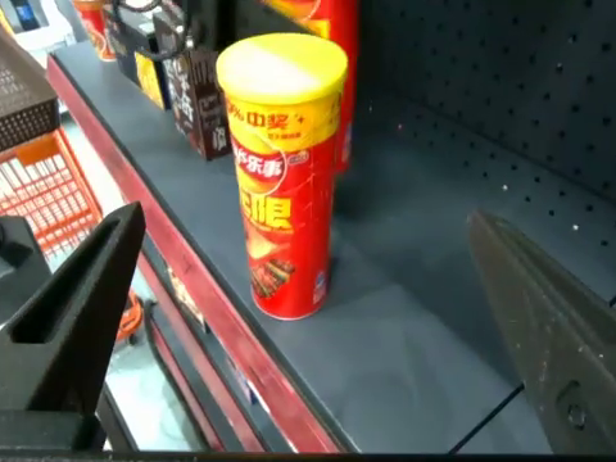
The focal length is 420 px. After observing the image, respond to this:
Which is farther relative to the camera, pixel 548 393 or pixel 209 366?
pixel 209 366

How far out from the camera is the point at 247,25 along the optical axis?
30.1 cm

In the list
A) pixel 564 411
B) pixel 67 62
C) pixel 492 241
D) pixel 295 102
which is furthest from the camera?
pixel 67 62

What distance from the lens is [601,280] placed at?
387mm

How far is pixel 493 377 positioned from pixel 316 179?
20.8cm

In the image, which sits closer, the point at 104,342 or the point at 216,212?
the point at 104,342

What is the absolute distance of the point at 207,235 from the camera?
41.3 cm

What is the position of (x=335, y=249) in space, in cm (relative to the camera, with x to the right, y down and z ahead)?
(2.6, 1.8, 40.7)

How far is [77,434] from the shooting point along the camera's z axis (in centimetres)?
5.9

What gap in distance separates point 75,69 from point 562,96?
0.674 meters

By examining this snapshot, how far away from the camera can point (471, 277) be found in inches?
15.17

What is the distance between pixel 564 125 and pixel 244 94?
0.311 metres

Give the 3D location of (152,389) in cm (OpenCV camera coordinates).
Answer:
(-45.8, 46.6, 120.4)

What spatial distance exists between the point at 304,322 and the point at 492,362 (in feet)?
0.478

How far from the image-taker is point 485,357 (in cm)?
33.3

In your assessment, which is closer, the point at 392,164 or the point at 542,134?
the point at 542,134

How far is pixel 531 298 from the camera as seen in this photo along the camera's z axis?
0.310ft

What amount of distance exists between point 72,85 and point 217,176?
34.2 centimetres

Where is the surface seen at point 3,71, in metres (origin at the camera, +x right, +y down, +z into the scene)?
(-0.614, -0.323, 0.800)

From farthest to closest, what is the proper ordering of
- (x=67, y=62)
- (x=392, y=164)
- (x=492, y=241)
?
(x=67, y=62) → (x=392, y=164) → (x=492, y=241)

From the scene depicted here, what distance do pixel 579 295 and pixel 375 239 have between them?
328 mm

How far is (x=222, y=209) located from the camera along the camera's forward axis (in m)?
0.438

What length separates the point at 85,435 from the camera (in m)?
0.060
